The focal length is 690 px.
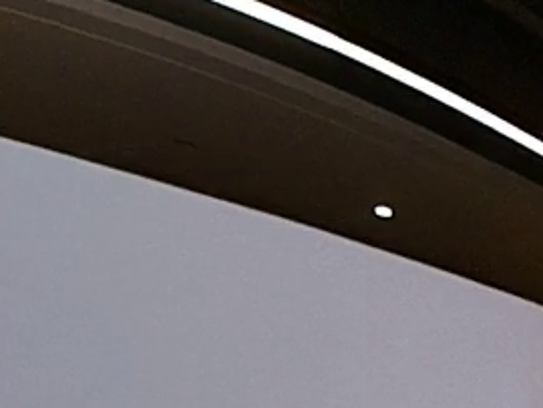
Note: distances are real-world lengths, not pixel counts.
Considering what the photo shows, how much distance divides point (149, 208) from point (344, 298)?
242mm

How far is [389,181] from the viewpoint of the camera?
363.7cm

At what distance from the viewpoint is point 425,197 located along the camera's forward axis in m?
3.71

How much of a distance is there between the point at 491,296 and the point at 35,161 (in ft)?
1.92

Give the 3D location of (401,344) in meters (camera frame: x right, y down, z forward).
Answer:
(0.154, 0.161, 0.790)

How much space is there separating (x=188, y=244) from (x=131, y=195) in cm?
7.4

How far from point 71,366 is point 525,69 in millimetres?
2665

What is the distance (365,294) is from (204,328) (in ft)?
0.65

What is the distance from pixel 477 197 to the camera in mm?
3618

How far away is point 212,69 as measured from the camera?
9.764ft

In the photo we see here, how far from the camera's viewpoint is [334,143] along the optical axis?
3.39 meters

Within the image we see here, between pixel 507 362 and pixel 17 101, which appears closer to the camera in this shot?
pixel 507 362

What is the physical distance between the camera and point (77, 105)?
11.034 feet

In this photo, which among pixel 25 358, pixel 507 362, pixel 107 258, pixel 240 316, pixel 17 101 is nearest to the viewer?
pixel 25 358

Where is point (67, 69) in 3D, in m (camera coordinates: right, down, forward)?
(-0.936, -0.647, 3.102)

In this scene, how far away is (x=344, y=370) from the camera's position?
2.463ft

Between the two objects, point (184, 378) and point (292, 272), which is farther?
point (292, 272)

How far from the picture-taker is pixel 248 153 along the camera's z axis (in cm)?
357.8

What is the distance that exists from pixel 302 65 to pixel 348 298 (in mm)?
2343

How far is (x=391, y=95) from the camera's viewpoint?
3140 millimetres

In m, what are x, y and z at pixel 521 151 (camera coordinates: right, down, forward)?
(1.212, -0.276, 3.211)

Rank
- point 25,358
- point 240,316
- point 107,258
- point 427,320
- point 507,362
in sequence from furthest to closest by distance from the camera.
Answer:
point 507,362, point 427,320, point 240,316, point 107,258, point 25,358
